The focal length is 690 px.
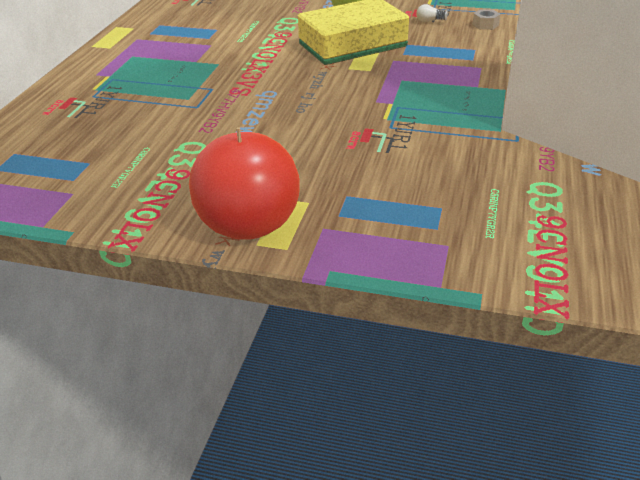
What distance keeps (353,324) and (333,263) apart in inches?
45.37

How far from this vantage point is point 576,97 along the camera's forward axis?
54.2cm

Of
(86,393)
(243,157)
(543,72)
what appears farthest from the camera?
(86,393)

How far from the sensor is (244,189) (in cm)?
44.9

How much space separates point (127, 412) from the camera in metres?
1.01

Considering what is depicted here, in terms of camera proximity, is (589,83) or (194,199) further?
(589,83)

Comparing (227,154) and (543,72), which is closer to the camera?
(227,154)

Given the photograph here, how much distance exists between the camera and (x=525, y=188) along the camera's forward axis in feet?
1.76

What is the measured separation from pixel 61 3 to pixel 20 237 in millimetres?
337

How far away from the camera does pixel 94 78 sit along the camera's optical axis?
2.329 feet

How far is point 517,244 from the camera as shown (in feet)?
1.59

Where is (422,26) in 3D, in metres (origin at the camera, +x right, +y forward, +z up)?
(0.117, 0.794, 0.244)

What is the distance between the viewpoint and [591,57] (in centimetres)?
51.8

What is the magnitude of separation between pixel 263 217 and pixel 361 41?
334 millimetres

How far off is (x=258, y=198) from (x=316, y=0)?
500mm

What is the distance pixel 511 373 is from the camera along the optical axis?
1483 mm

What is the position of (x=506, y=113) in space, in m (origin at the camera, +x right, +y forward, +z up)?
(0.160, 0.595, 0.108)
